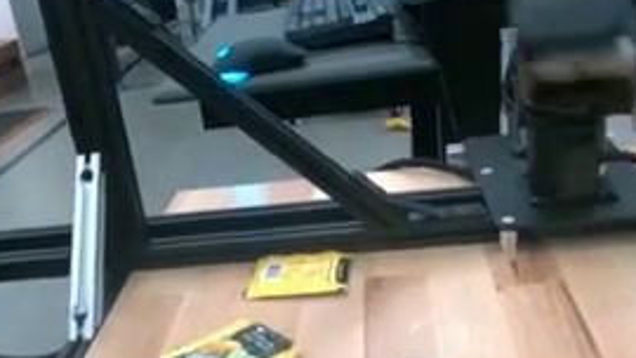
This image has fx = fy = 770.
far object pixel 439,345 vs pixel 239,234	pixel 239,234
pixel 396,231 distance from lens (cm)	62
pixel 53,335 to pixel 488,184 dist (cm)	39
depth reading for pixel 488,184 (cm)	66
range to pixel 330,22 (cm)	109
